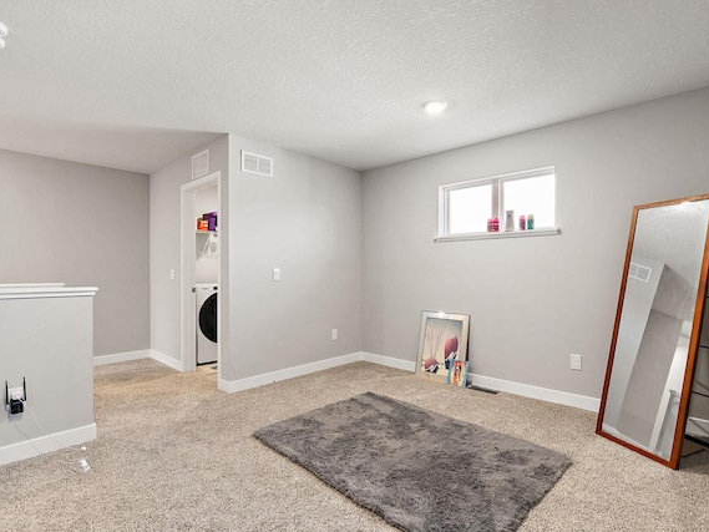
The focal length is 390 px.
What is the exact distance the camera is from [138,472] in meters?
2.19

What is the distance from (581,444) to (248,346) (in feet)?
9.21

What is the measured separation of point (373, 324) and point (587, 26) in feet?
11.8

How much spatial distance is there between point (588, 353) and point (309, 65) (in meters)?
3.02

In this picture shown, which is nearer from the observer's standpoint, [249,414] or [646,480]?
[646,480]

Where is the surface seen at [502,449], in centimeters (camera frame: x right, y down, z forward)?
(92, 114, 243)

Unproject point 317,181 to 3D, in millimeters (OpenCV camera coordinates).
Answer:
(-429, -972, 4481)

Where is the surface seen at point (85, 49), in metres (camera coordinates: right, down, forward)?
(-1.51, -1.22, 2.20)

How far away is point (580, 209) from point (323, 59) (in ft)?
7.74

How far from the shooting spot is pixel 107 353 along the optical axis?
4814 millimetres

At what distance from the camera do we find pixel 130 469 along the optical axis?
87.7 inches

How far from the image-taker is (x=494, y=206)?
12.6 feet

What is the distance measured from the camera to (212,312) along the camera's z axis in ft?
15.6

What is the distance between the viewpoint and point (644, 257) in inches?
105

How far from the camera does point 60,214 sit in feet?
14.8

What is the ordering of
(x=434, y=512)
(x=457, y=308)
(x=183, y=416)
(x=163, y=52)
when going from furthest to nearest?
(x=457, y=308) → (x=183, y=416) → (x=163, y=52) → (x=434, y=512)

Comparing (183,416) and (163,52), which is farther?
(183,416)

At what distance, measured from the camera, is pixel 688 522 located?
174cm

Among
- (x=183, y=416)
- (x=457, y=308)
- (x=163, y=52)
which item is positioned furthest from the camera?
(x=457, y=308)

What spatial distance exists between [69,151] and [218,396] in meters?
3.09

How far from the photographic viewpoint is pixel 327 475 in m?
2.12

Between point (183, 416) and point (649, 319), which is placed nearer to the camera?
point (649, 319)

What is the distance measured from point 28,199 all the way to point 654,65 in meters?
5.77
